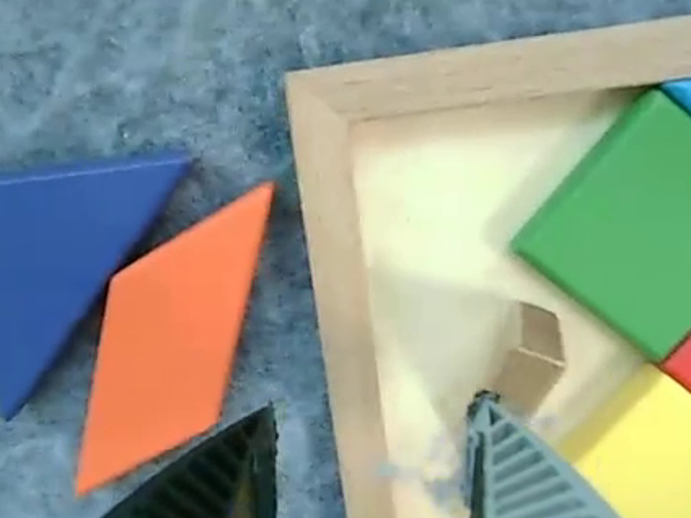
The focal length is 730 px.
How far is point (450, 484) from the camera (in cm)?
15.1
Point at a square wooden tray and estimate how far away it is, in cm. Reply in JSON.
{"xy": [328, 303], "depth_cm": 13.7}
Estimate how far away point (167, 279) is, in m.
0.135
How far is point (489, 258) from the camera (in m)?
0.137
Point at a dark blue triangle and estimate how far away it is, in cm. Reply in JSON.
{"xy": [44, 263], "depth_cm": 13.4}
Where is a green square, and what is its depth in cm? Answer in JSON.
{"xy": [654, 228], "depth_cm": 12.7}
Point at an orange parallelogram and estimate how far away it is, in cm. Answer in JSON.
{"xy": [175, 338], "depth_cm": 13.8}
